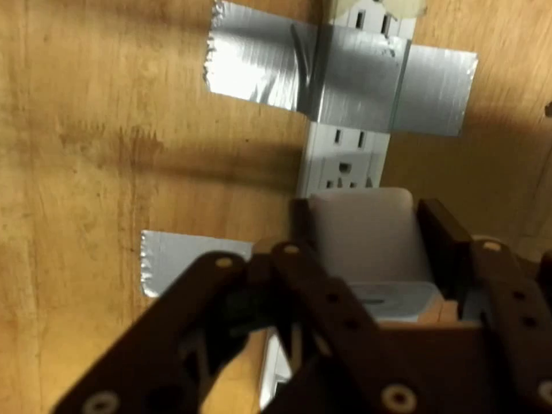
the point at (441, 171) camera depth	261 mm
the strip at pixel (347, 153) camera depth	228 mm
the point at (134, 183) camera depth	267 mm
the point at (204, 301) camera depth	101 mm
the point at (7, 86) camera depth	252 mm
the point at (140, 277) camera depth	288 mm
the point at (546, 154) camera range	256 mm
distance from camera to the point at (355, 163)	230 mm
